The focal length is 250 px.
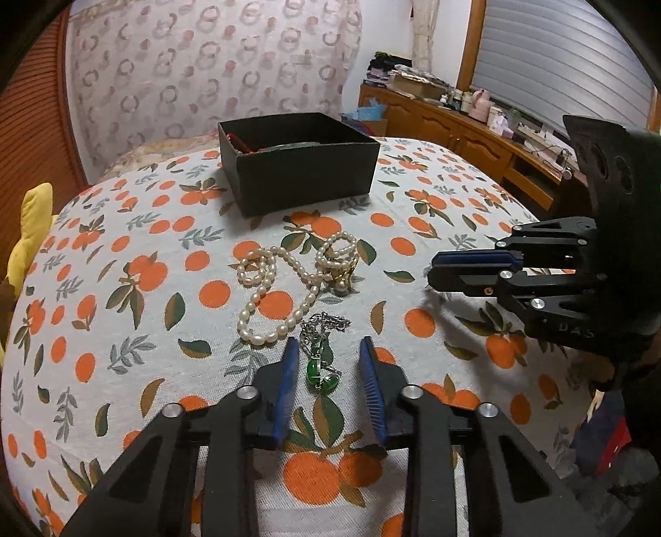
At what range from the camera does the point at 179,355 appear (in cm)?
11.8

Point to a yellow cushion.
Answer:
(30, 231)

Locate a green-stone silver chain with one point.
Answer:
(320, 359)

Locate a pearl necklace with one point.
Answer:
(284, 285)

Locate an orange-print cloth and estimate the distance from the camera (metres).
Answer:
[123, 289], 0.139 metres

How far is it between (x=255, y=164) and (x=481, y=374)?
0.684ft

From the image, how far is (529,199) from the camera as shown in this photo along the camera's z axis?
103.4 cm

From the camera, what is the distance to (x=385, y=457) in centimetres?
9.7

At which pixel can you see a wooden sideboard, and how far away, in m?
[476, 136], 1.097 m

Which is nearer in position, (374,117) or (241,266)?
(241,266)

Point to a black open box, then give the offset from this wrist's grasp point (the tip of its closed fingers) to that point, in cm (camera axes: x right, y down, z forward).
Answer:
[297,159], offset (-2.5, -12.8, 4.8)

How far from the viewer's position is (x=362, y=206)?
0.749ft

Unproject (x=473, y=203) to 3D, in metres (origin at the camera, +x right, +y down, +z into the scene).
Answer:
(0.182, -0.099, 0.275)

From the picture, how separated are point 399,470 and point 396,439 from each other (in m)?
0.053

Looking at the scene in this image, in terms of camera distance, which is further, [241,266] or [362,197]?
[362,197]

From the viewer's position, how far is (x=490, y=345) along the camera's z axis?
0.143 metres

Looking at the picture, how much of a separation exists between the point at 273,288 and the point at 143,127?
212.3cm

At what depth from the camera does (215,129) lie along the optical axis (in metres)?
1.604

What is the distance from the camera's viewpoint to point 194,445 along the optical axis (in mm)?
62

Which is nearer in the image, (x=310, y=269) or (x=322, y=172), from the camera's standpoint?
(x=310, y=269)

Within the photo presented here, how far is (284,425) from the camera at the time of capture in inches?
2.86

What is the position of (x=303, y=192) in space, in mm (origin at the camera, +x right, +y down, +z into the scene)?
(-23, -75, 206)

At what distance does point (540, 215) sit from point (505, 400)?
1441 mm
